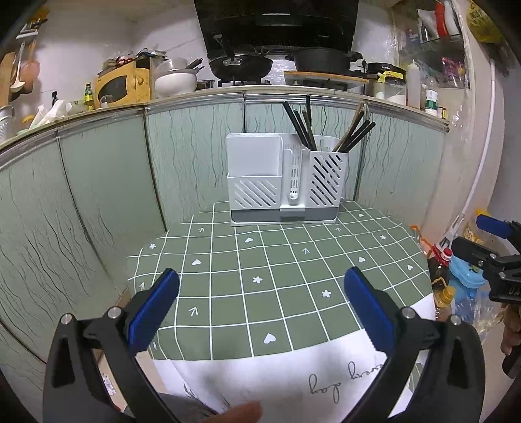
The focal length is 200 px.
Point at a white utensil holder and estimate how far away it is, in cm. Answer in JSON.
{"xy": [295, 184], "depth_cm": 39.2}
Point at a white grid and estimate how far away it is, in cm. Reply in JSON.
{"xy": [306, 284], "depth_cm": 28.8}
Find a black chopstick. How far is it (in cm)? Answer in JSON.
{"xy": [302, 135], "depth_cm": 34.8}
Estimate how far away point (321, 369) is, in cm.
17.2
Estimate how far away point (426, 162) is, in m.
0.621
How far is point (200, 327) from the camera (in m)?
0.222
